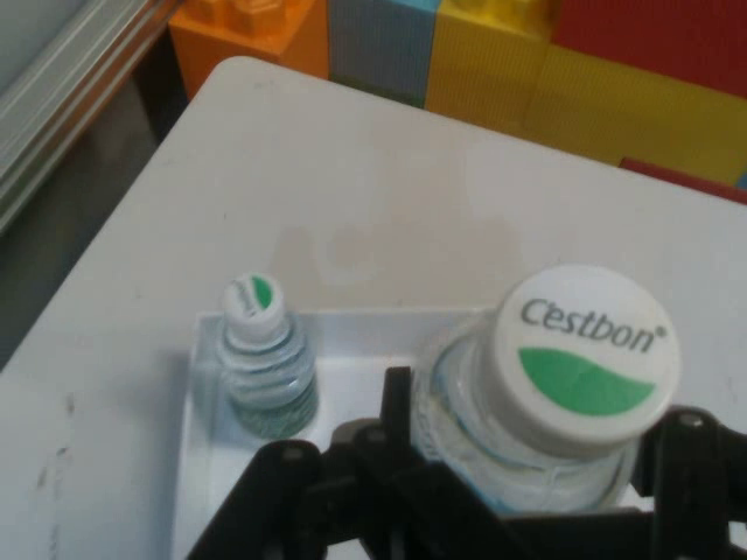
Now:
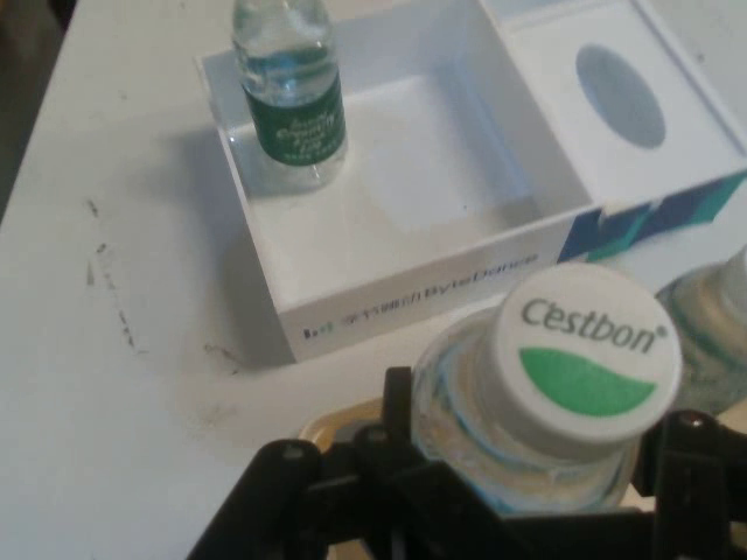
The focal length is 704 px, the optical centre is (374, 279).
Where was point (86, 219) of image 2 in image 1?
[62, 417]
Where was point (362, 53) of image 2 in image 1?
[362, 334]
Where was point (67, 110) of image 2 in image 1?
[88, 296]
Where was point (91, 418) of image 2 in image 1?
out of view
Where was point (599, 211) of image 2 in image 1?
out of view
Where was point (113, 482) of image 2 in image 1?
out of view
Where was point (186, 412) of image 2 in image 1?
out of view
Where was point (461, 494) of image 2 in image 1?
on the gripper
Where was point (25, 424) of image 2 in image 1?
out of view
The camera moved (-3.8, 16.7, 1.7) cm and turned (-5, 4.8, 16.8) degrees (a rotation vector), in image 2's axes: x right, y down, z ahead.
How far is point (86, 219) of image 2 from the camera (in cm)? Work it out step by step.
Same point in image 1: (62, 417)
Lens distortion: small
With the camera's turn undone = (62, 417) rotated by (5, -4.8, -16.8) degrees = (42, 453)
Disparity in y = 453 - 219 = 234 px
Pixels from centre = 453 - 279 = 174 px
Depth = (focal length * move down - pixels from centre * move ahead) / disparity = (704 * 16.7 - 174 * 1.7) / 234 = (11756.8 - 295.8) / 234 = 11461 / 234 = 49.0 cm
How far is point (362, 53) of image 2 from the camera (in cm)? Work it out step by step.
Same point in image 1: (362, 334)
Lens distortion: small
With the camera's turn undone = (362, 334) rotated by (5, -4.8, -16.8) degrees = (311, 283)
Disparity in y = 283 - 53 = 230 px
Pixels from centre = 283 - 279 = 4 px
Depth = (focal length * move down - pixels from centre * move ahead) / disparity = (704 * 16.7 - 4 * 1.7) / 230 = (11756.8 - 6.8) / 230 = 11750 / 230 = 51.1 cm
